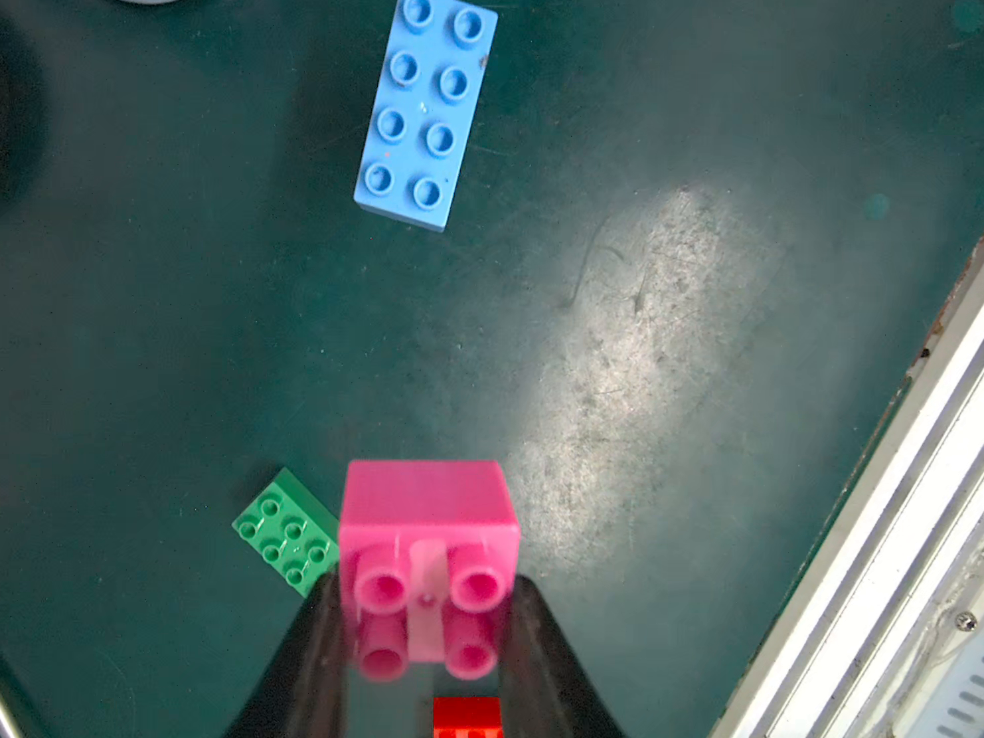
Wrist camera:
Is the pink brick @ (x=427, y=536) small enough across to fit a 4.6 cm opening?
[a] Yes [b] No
[a] Yes
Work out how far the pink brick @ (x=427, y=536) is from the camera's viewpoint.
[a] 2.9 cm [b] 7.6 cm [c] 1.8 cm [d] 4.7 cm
[b] 7.6 cm
